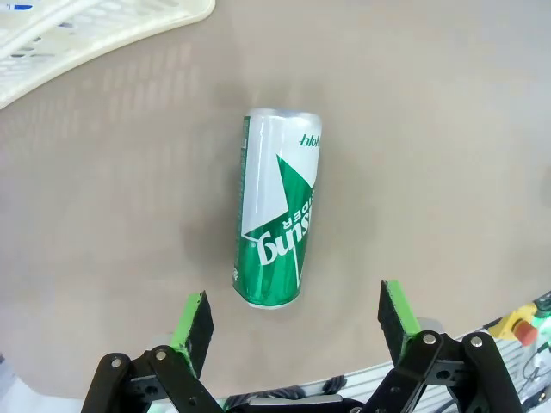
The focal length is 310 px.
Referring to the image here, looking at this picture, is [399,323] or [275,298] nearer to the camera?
[399,323]

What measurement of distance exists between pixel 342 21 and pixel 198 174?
16.5 centimetres

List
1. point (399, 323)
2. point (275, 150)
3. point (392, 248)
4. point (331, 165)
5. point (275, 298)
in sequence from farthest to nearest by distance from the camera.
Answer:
1. point (392, 248)
2. point (331, 165)
3. point (275, 298)
4. point (275, 150)
5. point (399, 323)

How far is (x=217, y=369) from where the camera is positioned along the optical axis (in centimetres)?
28.6

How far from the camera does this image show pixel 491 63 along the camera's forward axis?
0.715 ft

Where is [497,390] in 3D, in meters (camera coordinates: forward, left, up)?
(0.063, -0.064, -0.052)

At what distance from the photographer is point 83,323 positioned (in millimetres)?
267

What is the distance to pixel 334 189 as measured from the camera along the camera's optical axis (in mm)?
244

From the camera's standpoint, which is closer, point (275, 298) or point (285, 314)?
point (275, 298)

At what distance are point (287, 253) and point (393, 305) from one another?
0.094 metres

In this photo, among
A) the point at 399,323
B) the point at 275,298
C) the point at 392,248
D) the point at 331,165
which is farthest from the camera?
the point at 392,248

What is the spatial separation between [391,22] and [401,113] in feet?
0.252

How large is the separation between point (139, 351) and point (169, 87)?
0.830ft

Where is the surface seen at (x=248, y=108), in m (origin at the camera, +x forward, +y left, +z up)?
(0.224, 0.021, 0.077)

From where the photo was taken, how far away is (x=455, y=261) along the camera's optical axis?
0.881 feet

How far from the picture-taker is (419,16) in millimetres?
207

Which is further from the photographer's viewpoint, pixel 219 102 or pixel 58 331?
pixel 58 331

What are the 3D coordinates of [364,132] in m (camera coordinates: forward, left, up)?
(0.232, -0.069, 0.061)

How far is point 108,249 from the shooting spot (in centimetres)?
24.7

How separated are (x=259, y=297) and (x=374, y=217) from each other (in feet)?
0.381

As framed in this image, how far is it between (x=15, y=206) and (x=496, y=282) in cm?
51.2

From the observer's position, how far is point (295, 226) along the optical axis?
0.655 feet

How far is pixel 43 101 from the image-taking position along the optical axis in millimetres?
208
